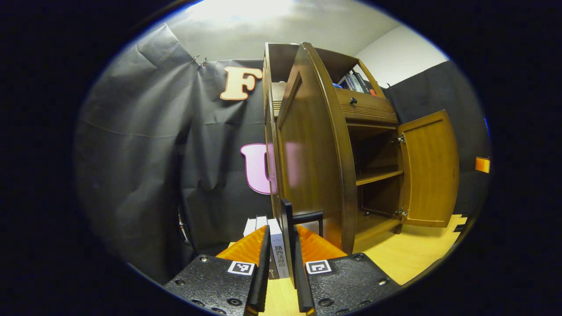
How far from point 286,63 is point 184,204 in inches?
37.53

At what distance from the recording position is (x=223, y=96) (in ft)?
2.242

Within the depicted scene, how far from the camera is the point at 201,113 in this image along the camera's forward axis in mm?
622

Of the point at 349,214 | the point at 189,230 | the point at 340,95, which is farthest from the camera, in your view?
the point at 189,230

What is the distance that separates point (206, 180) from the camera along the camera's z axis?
58.6 cm

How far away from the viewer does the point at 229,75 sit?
0.693 m

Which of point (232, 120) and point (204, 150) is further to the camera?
point (232, 120)

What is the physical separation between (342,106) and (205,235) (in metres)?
0.824

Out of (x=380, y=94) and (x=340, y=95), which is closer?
(x=340, y=95)

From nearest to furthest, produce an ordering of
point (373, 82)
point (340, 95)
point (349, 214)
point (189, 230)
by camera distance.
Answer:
point (349, 214), point (340, 95), point (189, 230), point (373, 82)

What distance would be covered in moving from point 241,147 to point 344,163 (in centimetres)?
67.5

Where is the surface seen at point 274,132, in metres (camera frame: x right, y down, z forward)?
(-0.015, -0.082, 0.365)

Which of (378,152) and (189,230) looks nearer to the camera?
(189,230)

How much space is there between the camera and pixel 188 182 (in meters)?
0.490

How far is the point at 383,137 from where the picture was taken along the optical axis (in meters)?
0.551

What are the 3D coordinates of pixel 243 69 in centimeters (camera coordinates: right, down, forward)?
(-24.4, -68.9, 73.0)

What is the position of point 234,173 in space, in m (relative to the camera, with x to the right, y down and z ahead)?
(-0.238, 0.078, 0.701)

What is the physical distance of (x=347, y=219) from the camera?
0.345 ft

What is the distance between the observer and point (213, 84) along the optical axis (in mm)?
664

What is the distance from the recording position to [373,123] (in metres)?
0.422

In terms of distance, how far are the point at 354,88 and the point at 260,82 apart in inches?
22.99

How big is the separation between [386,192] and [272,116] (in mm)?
677

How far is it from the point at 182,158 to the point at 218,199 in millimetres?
295
